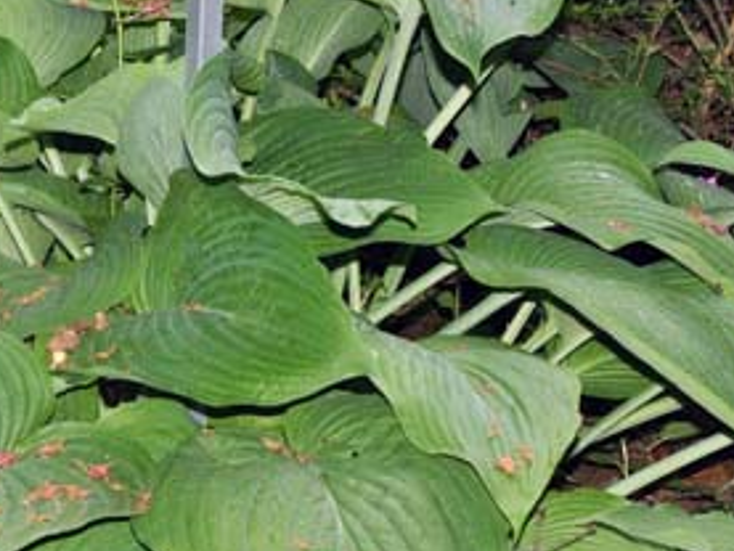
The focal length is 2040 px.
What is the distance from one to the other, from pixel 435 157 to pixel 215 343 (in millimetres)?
430

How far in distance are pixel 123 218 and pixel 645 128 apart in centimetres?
91

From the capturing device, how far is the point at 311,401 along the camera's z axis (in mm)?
2581

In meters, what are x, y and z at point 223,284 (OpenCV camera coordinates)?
(-0.17, 0.01, 2.42)

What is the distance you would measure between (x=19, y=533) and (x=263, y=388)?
1.07 feet

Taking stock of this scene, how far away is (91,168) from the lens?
3.10 meters

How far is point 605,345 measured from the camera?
2845mm

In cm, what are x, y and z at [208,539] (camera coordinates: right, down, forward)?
(-17, 29, 224)

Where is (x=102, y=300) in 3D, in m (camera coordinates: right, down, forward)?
(-0.32, 0.03, 2.50)

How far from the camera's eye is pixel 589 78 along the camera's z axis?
11.8 ft

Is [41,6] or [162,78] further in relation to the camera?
[41,6]

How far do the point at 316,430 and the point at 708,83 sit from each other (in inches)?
52.1

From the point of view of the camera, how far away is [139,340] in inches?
93.5

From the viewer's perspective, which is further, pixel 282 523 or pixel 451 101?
pixel 451 101

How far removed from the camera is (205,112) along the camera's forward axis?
7.84 feet

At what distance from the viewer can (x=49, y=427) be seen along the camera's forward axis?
239 centimetres

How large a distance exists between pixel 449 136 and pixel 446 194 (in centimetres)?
120

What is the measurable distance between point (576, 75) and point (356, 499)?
1457mm

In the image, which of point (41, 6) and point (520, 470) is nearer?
point (520, 470)

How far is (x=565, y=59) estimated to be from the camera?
11.8ft

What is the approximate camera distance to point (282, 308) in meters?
2.36
